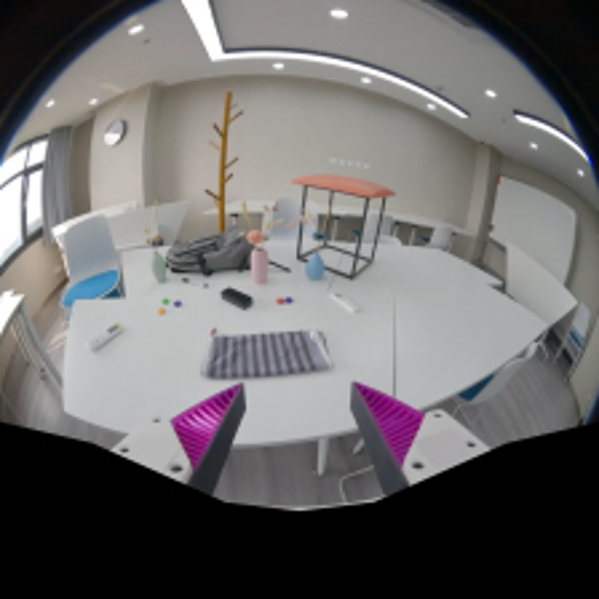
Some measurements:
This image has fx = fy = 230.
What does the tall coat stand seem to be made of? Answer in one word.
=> Wood
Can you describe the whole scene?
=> A gripper with two magenta-lined fingers faces a large white table in a bright meeting room. On the table are a striped cloth, a grey bag, a few vases, a stool with a black frame and several small items. Chairs, more tables, a whiteboard and a wall clock are around the room.
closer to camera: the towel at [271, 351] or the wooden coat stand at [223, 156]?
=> towel
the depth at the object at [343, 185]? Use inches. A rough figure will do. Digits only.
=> 36
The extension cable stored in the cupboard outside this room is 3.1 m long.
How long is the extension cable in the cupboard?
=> The extension cable in the cupboard is 3.1 m long.
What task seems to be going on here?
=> The gripper seems to be positioned to handle the striped cloth on the table, though it isn't holding anything yet.
